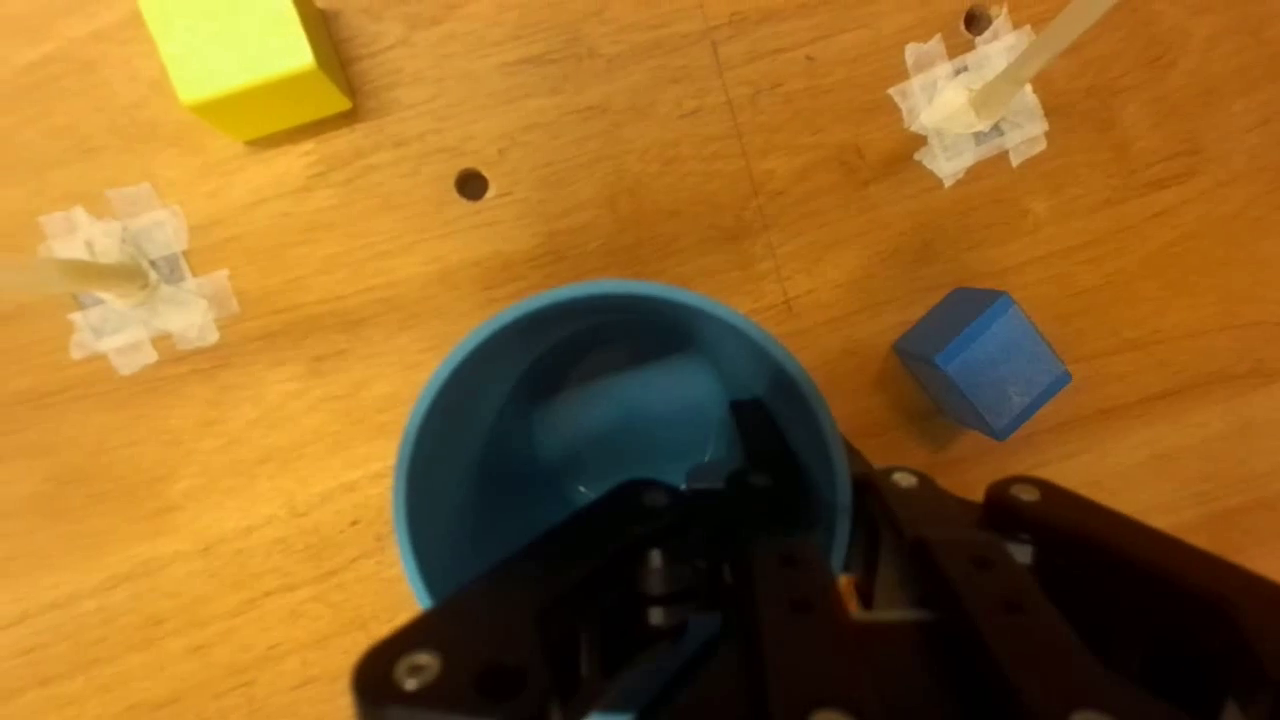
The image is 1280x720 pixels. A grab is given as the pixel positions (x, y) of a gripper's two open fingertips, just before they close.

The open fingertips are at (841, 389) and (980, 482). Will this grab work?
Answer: No

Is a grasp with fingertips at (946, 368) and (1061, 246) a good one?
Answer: No

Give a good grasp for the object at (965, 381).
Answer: [[901, 413], [1024, 302]]

